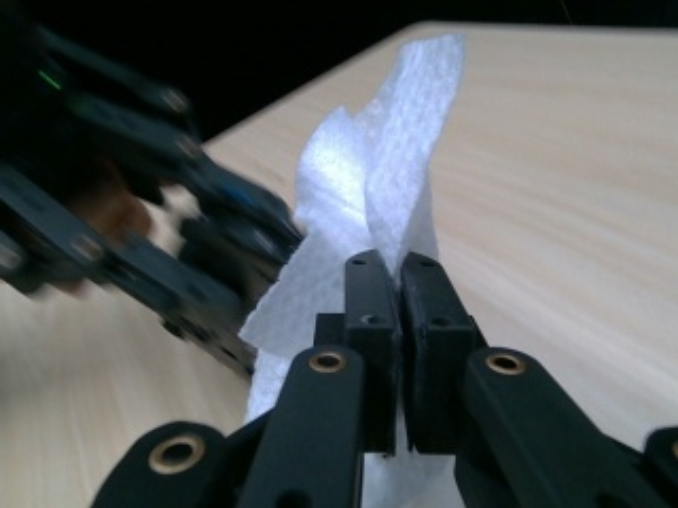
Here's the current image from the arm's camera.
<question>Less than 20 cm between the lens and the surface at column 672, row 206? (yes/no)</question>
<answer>no</answer>
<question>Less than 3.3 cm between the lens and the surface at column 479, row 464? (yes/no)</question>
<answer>no</answer>
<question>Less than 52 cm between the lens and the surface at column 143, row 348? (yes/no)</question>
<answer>yes</answer>
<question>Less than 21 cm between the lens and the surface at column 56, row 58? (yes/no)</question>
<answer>yes</answer>
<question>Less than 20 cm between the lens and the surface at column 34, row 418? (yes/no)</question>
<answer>no</answer>
